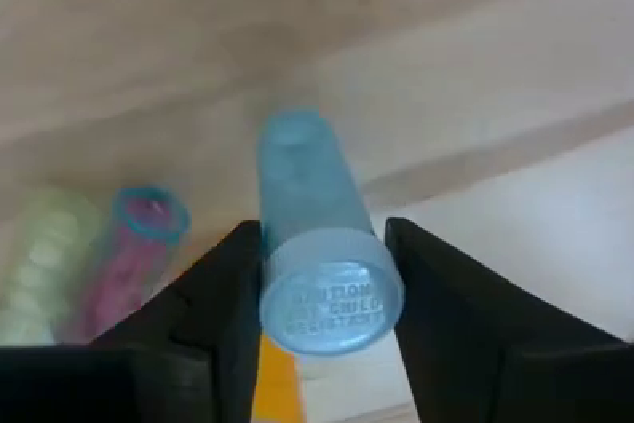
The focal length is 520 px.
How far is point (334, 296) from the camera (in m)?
0.09
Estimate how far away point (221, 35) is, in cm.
13.6
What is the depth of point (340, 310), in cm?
8.9
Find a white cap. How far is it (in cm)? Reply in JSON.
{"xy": [329, 308], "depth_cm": 8.8}
